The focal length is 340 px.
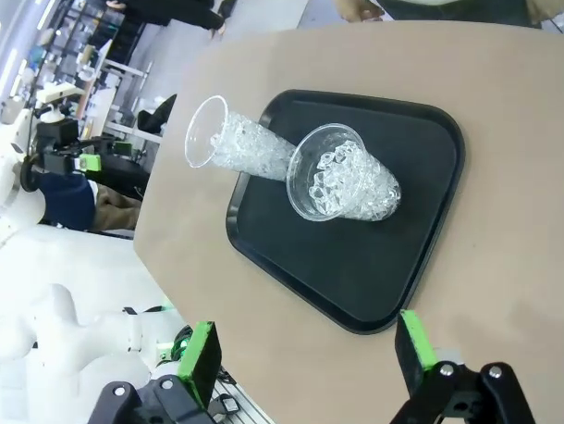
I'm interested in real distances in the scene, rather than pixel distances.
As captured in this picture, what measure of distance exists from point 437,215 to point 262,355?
13.43 inches

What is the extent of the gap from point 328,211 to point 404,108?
177mm

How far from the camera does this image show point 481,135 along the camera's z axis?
0.971 feet

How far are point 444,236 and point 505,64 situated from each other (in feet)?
0.650

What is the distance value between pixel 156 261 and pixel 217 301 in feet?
0.782

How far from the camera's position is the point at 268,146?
38.6cm

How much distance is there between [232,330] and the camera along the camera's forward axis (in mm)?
555

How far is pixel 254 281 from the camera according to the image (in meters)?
0.537

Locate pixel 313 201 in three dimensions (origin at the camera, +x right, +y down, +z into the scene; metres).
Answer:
(0.029, -0.010, 0.306)

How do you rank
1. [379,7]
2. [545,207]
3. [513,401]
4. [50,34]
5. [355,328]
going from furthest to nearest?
1. [50,34]
2. [379,7]
3. [355,328]
4. [545,207]
5. [513,401]

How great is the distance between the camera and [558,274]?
0.215m

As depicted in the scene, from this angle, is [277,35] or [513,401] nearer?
[513,401]

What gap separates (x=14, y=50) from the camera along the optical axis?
307.7 centimetres

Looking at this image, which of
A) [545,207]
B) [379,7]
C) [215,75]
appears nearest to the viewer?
[545,207]

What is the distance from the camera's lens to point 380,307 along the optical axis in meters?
0.351

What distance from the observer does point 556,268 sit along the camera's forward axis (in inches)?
8.58

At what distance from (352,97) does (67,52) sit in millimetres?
4641

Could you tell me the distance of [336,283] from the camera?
0.409 metres

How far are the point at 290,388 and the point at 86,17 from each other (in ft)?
16.143

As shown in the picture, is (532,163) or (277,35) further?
(277,35)

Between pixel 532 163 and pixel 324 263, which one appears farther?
pixel 324 263

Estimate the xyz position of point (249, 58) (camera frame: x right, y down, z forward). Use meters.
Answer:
(-0.069, -0.330, 0.675)

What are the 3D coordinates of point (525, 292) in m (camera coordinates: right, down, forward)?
(0.216, 0.069, 0.237)
